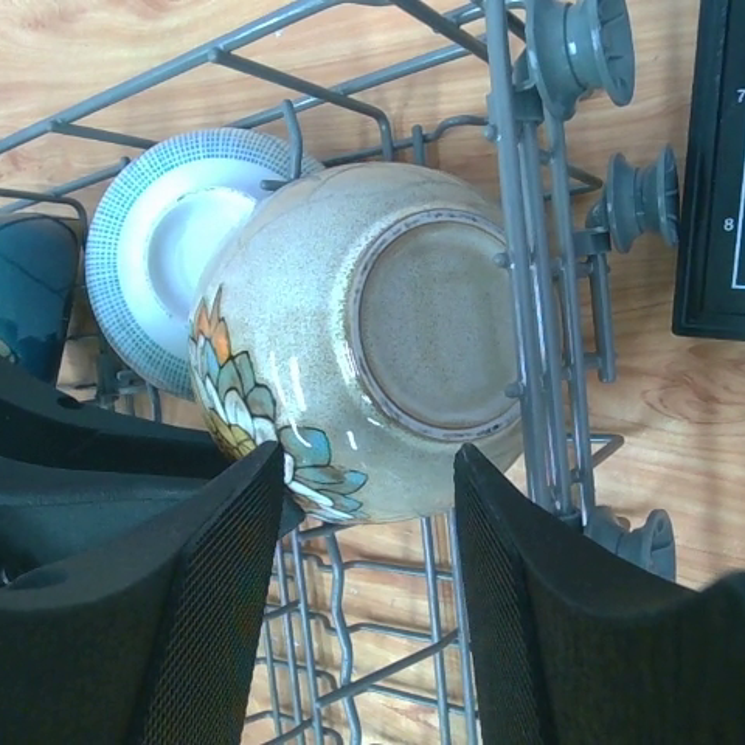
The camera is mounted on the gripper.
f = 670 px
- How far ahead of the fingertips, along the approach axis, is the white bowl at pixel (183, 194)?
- Roughly 10.5 cm.
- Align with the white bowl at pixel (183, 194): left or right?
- Left.
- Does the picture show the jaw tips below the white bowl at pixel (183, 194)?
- Yes.
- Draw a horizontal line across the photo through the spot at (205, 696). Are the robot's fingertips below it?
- No.
